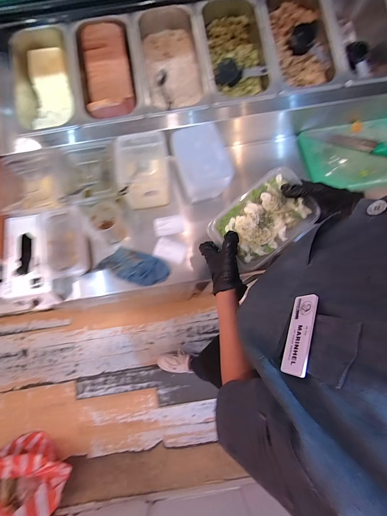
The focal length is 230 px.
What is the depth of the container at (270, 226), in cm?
42.9
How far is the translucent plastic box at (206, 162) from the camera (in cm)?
61.5
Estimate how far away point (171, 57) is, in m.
0.610
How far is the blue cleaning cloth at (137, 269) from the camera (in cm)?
59.5
